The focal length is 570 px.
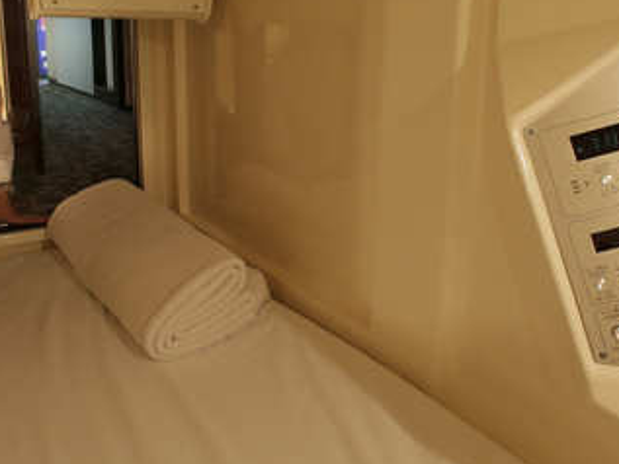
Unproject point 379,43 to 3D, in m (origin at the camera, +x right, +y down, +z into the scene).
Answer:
(0.13, -0.36, 1.03)

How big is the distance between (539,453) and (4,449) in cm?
85

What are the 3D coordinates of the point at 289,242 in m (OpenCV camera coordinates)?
(-0.05, 0.02, 1.44)

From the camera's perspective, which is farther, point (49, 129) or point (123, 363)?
point (49, 129)

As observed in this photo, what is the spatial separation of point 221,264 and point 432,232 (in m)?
0.48

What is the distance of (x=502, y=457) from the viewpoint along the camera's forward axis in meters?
0.96

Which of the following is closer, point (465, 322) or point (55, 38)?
point (465, 322)

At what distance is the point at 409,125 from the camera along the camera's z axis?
39.8 inches

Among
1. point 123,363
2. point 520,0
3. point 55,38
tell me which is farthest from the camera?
point 55,38

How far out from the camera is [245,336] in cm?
129

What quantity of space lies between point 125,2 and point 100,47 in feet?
2.03

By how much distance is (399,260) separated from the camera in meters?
1.11

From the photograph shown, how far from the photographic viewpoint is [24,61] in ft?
5.57

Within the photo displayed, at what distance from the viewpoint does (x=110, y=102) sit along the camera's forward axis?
196 centimetres

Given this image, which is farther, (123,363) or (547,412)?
(123,363)

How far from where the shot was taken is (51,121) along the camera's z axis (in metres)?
1.86

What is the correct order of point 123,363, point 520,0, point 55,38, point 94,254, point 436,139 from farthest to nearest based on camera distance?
point 55,38 → point 94,254 → point 123,363 → point 436,139 → point 520,0

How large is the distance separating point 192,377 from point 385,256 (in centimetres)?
44

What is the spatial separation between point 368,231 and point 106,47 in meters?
1.27

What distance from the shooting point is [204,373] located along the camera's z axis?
1156mm

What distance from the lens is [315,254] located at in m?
1.34

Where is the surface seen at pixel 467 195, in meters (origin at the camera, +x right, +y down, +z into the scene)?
(0.27, -0.07, 0.96)

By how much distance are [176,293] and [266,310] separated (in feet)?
0.84
